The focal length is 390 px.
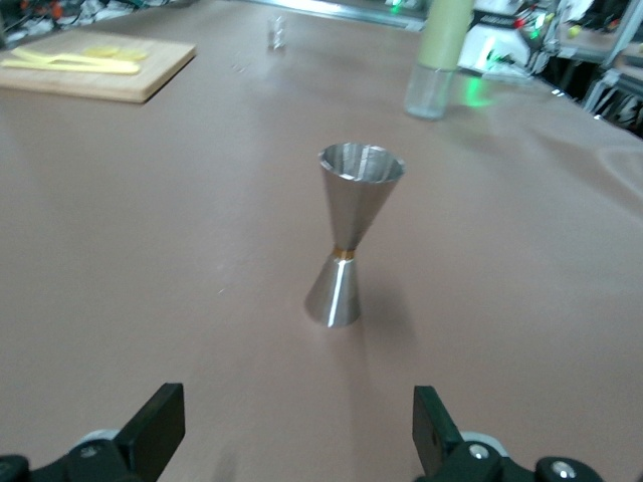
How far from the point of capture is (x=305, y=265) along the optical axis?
1.047 ft

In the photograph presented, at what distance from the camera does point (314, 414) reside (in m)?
0.217

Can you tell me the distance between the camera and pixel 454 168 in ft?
1.727

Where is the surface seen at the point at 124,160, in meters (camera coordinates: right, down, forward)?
(-0.218, -0.092, 0.419)

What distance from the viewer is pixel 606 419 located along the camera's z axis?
0.788 feet

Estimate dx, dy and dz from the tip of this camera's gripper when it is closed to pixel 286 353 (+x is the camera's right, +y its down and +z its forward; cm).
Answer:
(-1.4, 0.7, 8.3)

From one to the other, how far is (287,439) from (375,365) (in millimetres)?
74

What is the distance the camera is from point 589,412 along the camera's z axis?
0.795ft

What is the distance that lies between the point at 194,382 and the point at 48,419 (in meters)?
0.071

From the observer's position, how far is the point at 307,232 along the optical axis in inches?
14.03

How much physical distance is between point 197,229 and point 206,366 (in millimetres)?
142

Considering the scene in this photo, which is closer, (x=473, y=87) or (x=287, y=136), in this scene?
(x=287, y=136)

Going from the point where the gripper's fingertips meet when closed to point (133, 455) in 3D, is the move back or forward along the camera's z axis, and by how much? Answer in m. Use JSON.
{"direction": "back", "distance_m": 0.052}

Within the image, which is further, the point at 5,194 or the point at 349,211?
the point at 5,194

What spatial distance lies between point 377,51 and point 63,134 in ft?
3.138

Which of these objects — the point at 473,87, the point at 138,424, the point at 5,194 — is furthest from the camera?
the point at 473,87

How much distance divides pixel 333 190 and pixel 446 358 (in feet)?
0.458

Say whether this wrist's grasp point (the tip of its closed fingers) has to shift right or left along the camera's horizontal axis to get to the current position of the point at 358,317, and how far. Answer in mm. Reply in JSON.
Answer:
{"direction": "right", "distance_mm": 34}

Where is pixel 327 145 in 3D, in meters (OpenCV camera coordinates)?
(0.003, -0.136, 0.528)

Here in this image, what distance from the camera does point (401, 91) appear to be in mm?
814

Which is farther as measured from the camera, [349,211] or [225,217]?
[225,217]

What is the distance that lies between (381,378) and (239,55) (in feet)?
2.802

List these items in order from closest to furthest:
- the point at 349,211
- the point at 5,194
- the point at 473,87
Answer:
the point at 349,211 → the point at 5,194 → the point at 473,87

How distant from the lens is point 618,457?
22.1cm

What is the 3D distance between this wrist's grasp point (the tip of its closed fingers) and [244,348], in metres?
0.091

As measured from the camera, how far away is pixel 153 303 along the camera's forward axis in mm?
265

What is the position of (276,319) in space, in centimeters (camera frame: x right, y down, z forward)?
(-3.3, 5.2, 26.8)
